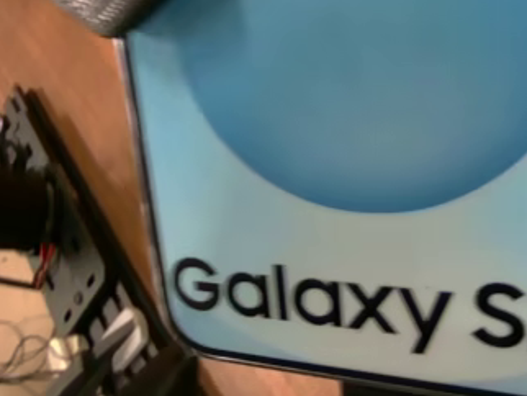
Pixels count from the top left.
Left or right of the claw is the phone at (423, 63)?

right

